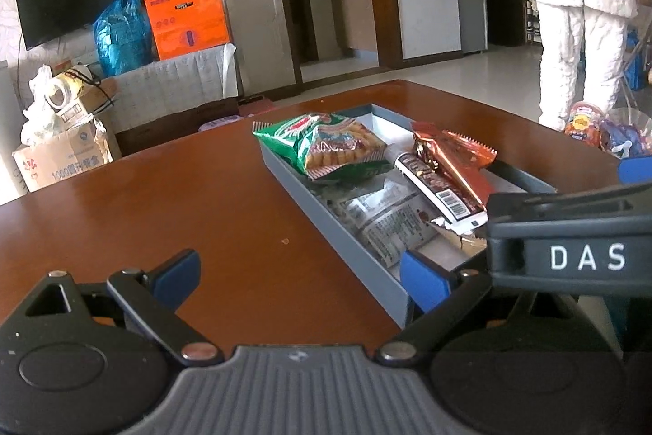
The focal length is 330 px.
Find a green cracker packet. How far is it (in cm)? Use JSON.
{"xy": [326, 147], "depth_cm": 29.3}
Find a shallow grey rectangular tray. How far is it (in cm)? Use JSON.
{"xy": [374, 276], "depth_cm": 20.5}
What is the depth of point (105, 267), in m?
0.30
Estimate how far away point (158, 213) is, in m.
0.38
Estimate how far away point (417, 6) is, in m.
2.61
